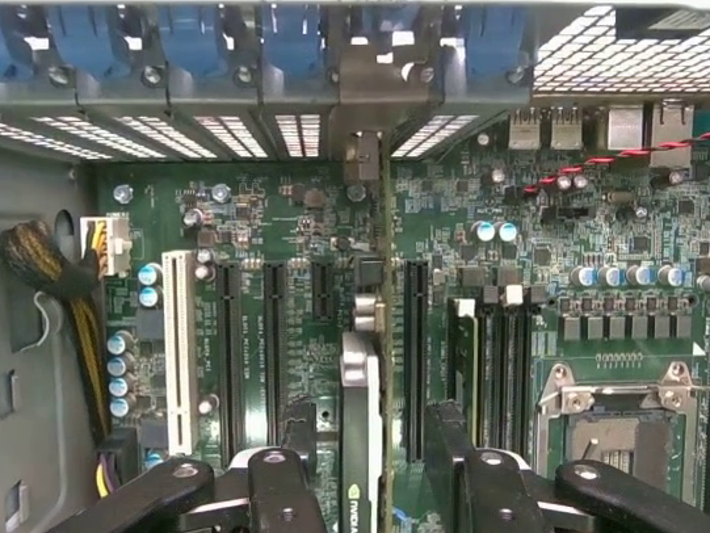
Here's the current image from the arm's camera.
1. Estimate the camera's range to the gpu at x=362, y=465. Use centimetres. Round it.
Roughly 16 centimetres.
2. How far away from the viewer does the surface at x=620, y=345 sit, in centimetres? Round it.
Roughly 24 centimetres from the viewpoint.
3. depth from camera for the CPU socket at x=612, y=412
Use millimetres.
Depth: 238 millimetres.
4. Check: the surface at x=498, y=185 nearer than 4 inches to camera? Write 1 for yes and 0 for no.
0
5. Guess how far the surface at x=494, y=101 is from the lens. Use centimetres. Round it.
The surface at x=494, y=101 sits about 12 centimetres away.
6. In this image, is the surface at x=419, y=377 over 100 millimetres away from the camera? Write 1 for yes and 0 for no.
1
